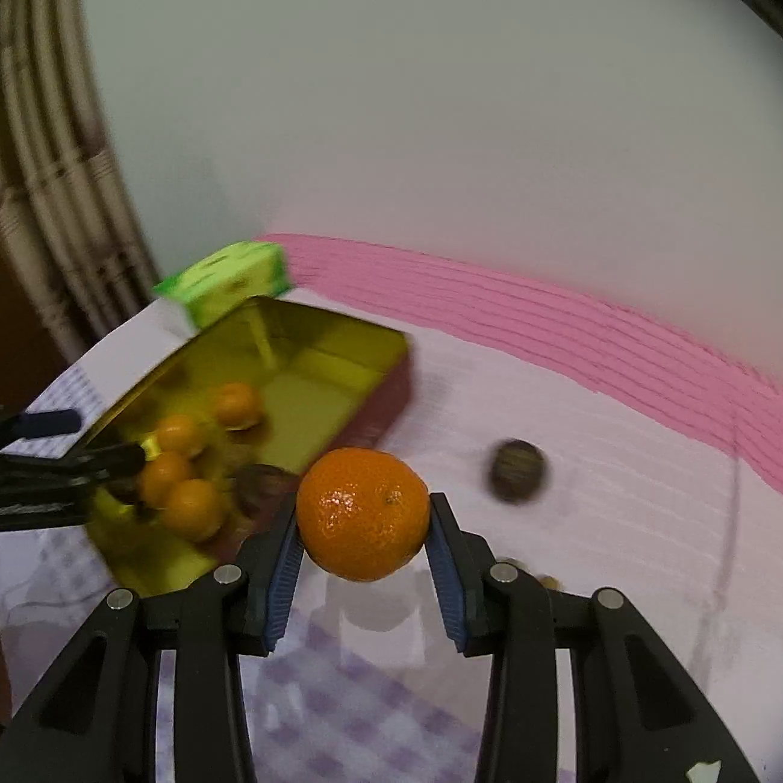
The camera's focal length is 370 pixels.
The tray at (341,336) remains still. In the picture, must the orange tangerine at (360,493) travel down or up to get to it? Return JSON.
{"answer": "up"}
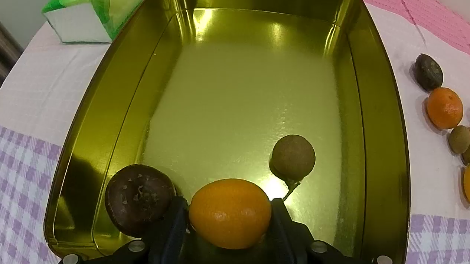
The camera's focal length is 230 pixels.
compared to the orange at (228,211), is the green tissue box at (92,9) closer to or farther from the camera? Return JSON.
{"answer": "farther"}
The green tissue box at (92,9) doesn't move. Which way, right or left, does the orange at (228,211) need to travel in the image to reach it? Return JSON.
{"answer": "left"}
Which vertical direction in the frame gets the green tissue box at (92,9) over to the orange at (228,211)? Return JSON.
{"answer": "down"}
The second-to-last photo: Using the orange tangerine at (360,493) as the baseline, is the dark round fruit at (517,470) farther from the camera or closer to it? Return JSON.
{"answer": "farther"}
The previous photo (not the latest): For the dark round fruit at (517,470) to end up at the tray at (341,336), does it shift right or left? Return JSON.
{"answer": "left"}
